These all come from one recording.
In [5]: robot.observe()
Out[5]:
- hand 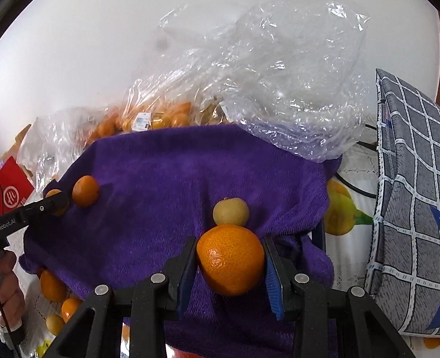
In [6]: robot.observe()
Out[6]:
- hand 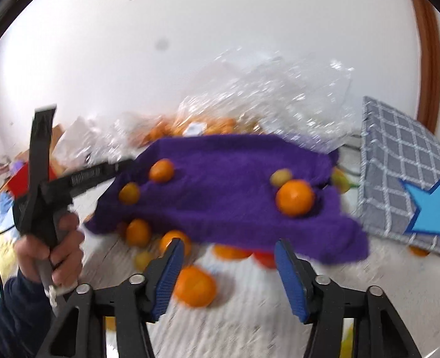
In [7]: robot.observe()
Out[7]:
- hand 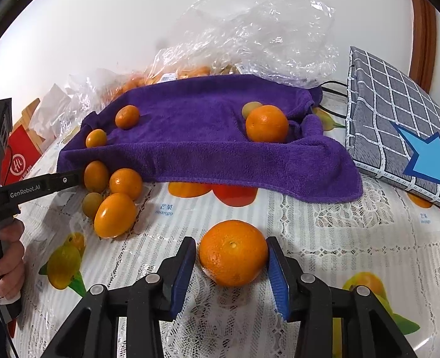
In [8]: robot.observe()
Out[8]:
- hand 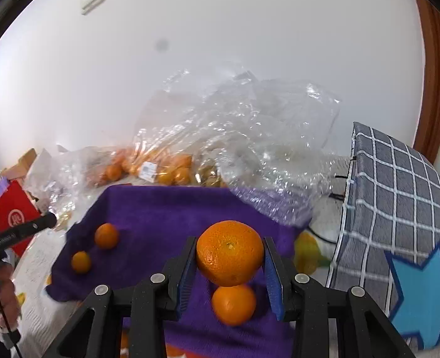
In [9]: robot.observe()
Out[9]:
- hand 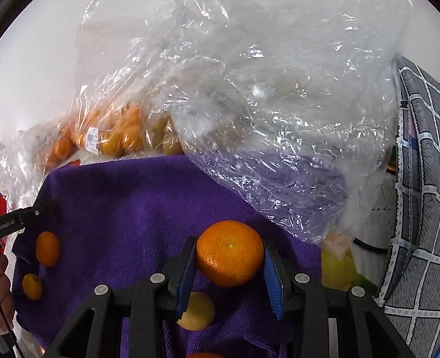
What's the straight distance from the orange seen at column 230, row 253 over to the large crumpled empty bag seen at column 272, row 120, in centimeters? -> 9.4
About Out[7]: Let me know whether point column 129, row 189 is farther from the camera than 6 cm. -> Yes
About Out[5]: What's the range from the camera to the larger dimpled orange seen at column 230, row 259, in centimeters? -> 8.8
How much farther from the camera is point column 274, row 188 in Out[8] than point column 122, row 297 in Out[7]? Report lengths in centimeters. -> 18.8
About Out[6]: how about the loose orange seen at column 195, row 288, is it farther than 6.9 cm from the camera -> Yes
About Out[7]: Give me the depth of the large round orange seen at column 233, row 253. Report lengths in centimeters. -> 9.1
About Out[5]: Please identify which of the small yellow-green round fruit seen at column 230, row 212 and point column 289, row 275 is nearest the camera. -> point column 289, row 275
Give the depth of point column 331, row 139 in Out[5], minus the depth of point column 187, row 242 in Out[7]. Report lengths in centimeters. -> 4.7
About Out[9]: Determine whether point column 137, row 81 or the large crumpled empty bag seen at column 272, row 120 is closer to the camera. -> large crumpled empty bag seen at column 272, row 120
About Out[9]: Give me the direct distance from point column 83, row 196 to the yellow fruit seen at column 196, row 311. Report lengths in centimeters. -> 19.2
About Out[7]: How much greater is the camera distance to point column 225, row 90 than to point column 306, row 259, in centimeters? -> 19.0
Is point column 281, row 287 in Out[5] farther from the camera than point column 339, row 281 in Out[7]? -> No
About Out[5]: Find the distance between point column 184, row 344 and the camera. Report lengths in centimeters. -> 6.9
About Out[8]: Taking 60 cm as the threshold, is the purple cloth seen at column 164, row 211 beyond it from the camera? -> No
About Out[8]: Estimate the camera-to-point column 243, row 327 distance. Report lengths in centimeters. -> 13.9
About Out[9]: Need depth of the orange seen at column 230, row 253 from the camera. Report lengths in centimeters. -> 9.3
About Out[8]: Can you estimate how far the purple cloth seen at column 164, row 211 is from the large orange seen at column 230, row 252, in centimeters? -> 23.3
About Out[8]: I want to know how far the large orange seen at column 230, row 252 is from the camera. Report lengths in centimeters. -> 9.3
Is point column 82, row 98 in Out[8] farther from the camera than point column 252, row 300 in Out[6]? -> Yes
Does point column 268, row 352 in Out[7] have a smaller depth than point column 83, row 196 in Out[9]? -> Yes
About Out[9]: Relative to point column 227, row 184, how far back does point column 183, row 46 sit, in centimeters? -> 2.7
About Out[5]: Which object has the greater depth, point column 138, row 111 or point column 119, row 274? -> point column 138, row 111
